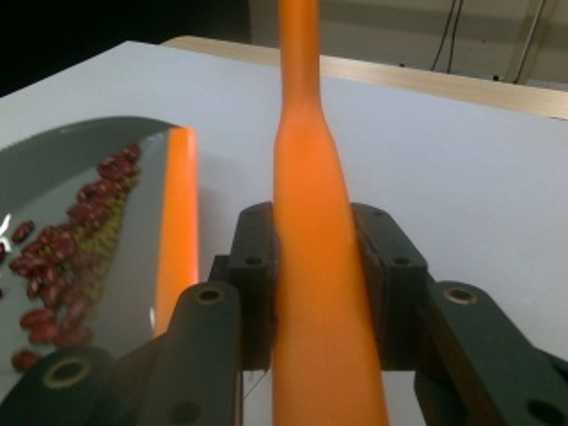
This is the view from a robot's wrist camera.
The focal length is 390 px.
1. What distance is the spot at x=465, y=52 from the camera at?
1: 2.5ft 2: 7.1ft 3: 11.8ft 4: 4.2ft
4
2. What distance is the spot at x=444, y=25 from the camera at?
1: 8.0ft 2: 15.3ft 3: 4.2ft
3
3. What distance is the spot at x=556, y=100 from the camera at?
1: 2.3ft 2: 1.2ft
2
4. What distance is the spot at x=517, y=50 from the camera at?
1: 2.0ft 2: 4.0ft
2
5. What distance is the spot at x=366, y=236 from the camera at?
1: 0.2ft 2: 0.3ft
2
6. What distance is the spot at x=499, y=23 from the camera at?
1: 7.4ft 2: 3.9ft 3: 25.8ft 4: 13.8ft
2
7. Please verify whether the lens is less than 0.07ft from the spot at x=201, y=409.
1: No 2: Yes
1
